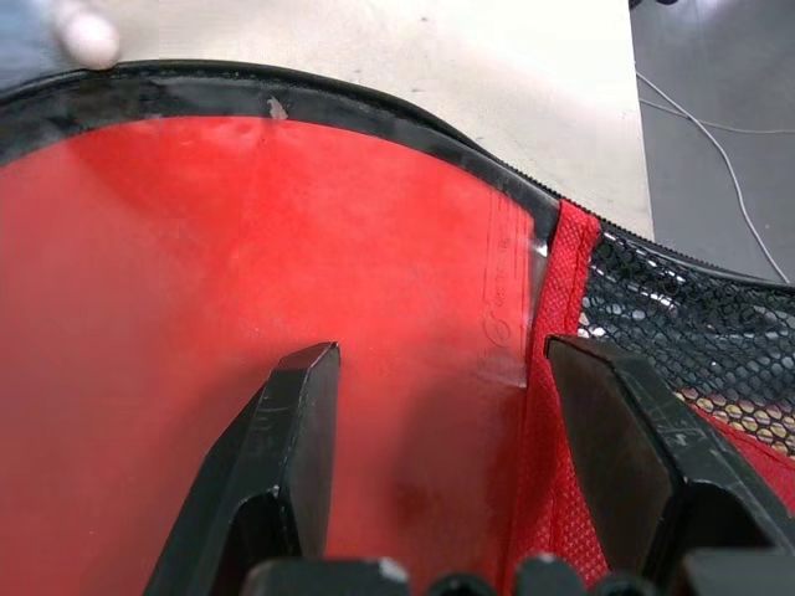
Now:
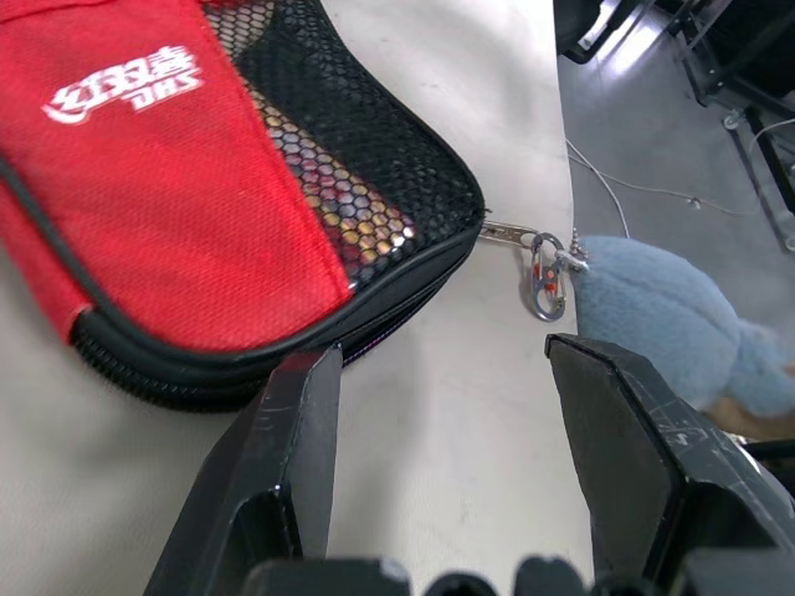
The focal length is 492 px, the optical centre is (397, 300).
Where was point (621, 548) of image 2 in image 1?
on the gripper
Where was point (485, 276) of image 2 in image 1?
hidden
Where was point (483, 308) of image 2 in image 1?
hidden
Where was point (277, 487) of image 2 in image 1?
on the gripper
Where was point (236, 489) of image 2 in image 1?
on the gripper
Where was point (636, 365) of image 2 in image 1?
on the gripper
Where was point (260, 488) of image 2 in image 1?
on the gripper
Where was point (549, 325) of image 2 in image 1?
hidden
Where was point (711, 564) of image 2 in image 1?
on the gripper
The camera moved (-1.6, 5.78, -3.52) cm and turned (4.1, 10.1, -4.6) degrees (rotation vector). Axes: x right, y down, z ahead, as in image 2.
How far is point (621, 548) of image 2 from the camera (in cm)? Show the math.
Same point in image 1: it moves with the camera, so can't triangulate
Depth ~ 7.3 cm
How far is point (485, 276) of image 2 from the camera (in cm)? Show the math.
Same point in image 1: hidden, so can't triangulate
Depth ~ 17.7 cm
